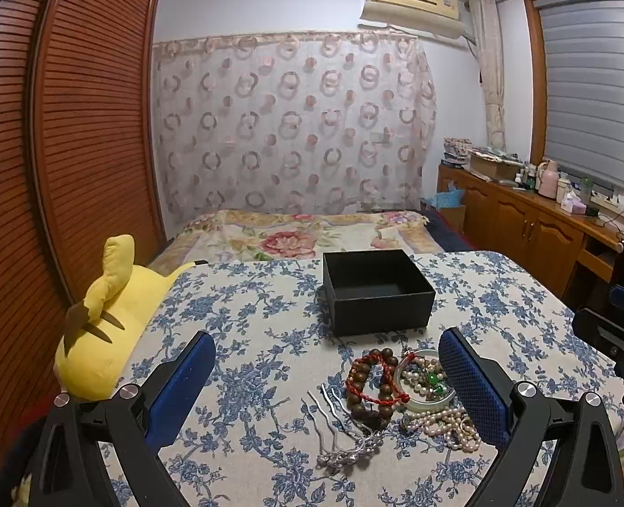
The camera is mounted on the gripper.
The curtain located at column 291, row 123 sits 2.0 m from the camera.
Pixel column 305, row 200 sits 2.3 m from the camera.
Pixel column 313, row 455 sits 0.2 m from the camera.
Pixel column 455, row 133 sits 2.1 m from the camera.
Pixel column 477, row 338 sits 0.3 m from the camera.
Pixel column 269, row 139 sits 2.0 m from the camera.
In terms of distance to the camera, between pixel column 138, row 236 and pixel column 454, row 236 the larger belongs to pixel column 454, row 236.
